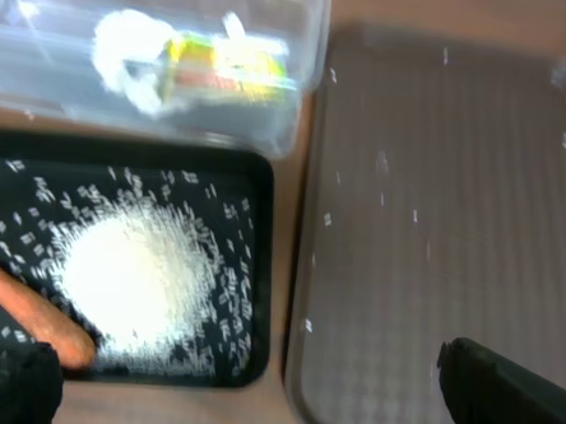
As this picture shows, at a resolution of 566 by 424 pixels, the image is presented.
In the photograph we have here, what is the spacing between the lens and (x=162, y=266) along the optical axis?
33.4 cm

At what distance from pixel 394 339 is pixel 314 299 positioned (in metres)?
0.073

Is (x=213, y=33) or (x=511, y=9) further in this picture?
(x=511, y=9)

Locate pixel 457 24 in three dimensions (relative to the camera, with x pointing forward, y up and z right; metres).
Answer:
(0.489, 0.214, 0.197)

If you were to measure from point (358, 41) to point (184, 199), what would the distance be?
25.9 cm

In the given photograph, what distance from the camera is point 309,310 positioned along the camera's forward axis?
1.124 feet

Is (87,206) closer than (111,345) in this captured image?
No

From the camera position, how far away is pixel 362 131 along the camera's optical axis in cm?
41.3

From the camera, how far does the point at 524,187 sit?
0.420 metres

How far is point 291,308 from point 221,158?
140 millimetres

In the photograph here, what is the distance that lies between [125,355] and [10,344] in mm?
86

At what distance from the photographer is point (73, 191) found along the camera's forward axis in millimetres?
343

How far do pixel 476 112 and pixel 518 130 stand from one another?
1.82 inches

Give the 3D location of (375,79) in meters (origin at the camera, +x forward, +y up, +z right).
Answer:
(0.439, 0.137, 0.094)

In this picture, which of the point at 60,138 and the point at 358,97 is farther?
the point at 358,97

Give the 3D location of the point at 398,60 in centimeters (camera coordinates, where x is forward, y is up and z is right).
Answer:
(45.3, 16.2, 12.2)

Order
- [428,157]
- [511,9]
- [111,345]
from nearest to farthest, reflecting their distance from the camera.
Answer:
[111,345] → [428,157] → [511,9]

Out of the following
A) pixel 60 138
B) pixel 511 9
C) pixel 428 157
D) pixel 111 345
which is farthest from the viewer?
pixel 511 9

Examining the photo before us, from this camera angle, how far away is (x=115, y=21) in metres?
0.368

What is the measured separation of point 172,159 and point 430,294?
0.250 meters

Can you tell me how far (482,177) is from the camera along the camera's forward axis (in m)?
0.416

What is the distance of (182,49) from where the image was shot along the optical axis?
344mm

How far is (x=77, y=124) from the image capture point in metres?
0.368
